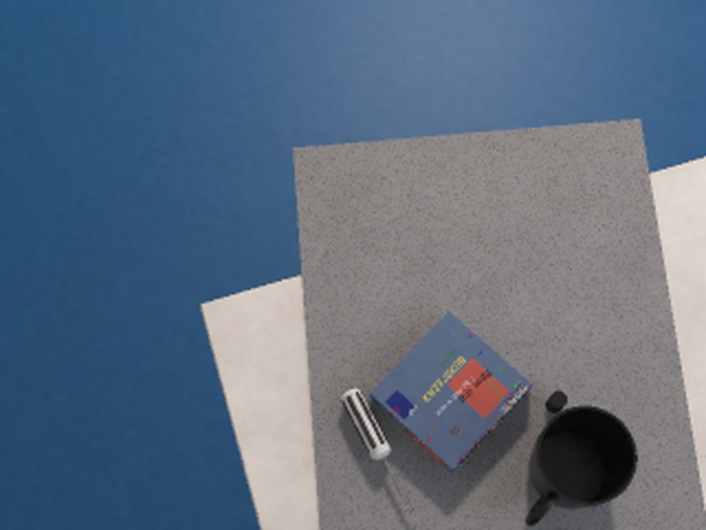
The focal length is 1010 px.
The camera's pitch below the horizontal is 71°.
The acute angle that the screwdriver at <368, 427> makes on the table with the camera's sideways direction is 63°.
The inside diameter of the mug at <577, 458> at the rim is 0.079 m.
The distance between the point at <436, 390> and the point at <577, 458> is 0.146 m.
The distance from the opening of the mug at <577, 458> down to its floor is 0.088 m.
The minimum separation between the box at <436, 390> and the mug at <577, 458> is 0.037 m.
